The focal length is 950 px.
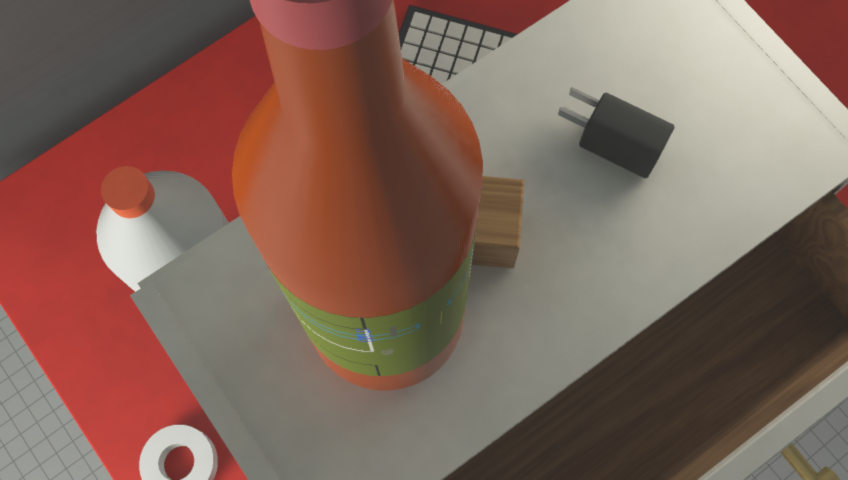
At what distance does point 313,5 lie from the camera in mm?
174

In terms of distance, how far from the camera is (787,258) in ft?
1.887

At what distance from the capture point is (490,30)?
0.974 meters

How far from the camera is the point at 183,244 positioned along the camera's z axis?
652 millimetres

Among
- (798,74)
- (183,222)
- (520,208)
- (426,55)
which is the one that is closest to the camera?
(520,208)

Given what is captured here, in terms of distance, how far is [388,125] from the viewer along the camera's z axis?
0.234 m

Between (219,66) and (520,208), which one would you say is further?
(219,66)

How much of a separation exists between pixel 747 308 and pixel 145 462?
53.9 cm

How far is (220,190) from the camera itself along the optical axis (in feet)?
3.076

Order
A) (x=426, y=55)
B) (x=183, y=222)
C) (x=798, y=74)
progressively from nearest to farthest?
(x=798, y=74)
(x=183, y=222)
(x=426, y=55)

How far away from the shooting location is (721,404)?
54.8 centimetres

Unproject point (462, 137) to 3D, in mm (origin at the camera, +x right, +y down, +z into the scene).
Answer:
(11, -30, 274)

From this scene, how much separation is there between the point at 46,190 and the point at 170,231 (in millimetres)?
363

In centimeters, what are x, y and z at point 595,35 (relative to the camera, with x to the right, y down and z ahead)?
(9.2, -11.0, 51.1)

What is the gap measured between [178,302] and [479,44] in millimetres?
580

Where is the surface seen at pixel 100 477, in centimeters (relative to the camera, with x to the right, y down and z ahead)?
(-57.1, 41.9, 167.9)

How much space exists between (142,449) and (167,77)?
1.230 ft

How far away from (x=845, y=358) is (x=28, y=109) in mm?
809

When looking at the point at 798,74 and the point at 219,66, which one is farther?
the point at 219,66

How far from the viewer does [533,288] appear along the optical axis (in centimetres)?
46.8

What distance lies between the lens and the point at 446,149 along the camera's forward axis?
26.2cm

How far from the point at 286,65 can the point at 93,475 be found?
5.387 feet
